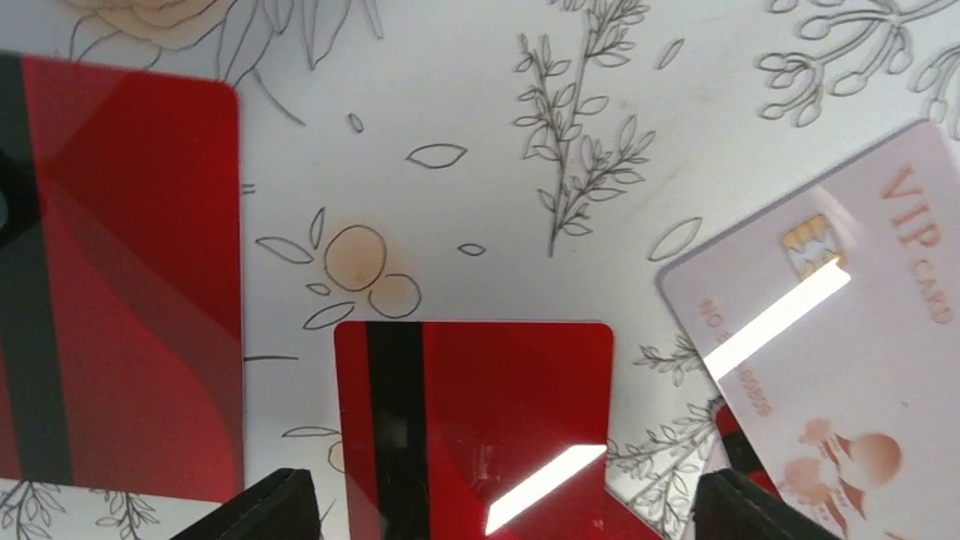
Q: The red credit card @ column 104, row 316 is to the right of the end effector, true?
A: Nope.
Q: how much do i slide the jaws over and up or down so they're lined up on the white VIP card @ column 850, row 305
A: Right: 2.5 inches, then up: 1.1 inches.
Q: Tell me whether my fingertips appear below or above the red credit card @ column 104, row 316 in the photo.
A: Below.
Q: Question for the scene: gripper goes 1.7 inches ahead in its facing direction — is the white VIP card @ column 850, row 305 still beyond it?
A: Nope.
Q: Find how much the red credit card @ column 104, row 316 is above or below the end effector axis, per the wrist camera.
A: Up: 1.0 inches.
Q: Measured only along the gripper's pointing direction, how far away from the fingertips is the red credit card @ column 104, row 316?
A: 0.8 inches.
